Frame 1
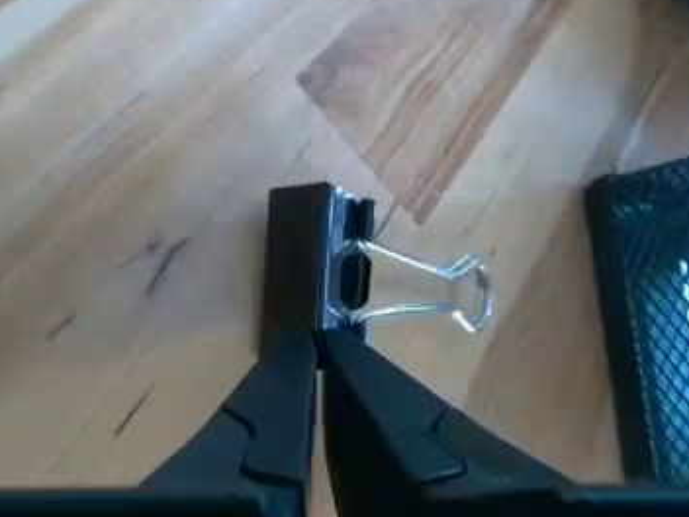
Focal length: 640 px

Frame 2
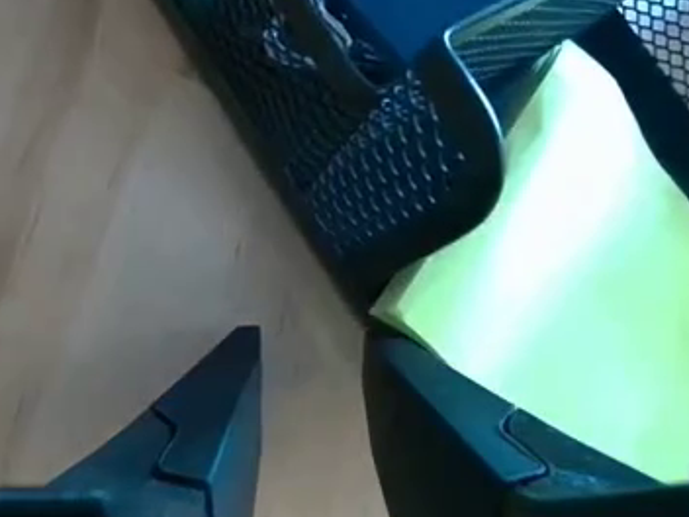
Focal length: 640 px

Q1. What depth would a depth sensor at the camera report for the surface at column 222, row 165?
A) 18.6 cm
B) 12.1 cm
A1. B) 12.1 cm

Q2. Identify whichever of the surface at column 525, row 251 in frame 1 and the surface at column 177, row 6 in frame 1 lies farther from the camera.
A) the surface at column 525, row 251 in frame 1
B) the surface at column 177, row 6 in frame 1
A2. A) the surface at column 525, row 251 in frame 1

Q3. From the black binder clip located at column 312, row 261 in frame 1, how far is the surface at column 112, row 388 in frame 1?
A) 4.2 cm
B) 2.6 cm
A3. A) 4.2 cm

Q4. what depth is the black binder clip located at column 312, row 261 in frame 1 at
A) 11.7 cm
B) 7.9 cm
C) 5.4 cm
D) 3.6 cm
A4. A) 11.7 cm

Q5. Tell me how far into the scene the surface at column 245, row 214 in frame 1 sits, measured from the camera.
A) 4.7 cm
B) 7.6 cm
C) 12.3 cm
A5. C) 12.3 cm

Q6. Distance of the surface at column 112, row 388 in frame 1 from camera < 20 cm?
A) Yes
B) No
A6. A) Yes

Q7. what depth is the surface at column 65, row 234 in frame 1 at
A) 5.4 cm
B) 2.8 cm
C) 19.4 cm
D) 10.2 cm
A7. D) 10.2 cm

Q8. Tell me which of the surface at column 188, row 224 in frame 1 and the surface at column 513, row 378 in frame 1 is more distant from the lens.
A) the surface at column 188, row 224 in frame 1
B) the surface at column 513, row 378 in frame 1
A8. B) the surface at column 513, row 378 in frame 1

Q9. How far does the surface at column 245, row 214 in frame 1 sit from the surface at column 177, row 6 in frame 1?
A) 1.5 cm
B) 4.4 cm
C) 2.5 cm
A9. B) 4.4 cm

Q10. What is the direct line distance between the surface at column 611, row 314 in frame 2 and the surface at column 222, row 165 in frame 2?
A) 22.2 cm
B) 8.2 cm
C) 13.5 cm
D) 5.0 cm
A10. B) 8.2 cm

